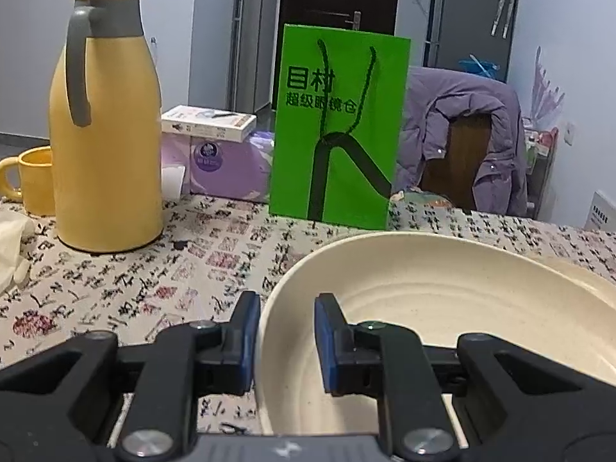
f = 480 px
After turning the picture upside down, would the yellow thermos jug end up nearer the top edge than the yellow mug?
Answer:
no
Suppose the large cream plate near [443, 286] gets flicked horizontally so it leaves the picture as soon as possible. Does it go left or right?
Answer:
right
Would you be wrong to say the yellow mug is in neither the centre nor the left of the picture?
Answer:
yes
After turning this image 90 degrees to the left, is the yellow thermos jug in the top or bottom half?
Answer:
bottom
